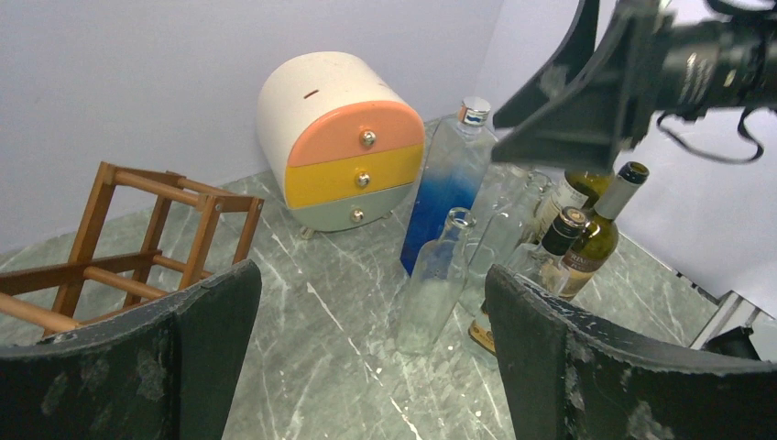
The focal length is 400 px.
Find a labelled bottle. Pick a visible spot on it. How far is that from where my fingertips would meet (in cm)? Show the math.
Where the fingertips would meet: at (371, 269), depth ≈ 14.9 cm
Labelled bottle: at (462, 139), depth ≈ 45.9 cm
Ahead = object depth − fingertip depth = 45.9 − 14.9 = 31.0 cm
Right of the fingertips ≈ 9.3 cm
Down from the fingertips ≈ -11.3 cm
Distance = √(ahead² + right² + down²) = √(31.0² + 9.3² + (-11.3)²) = 34.3 cm
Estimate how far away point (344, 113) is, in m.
0.516
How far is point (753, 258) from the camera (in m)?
0.697
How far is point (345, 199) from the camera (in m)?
0.624
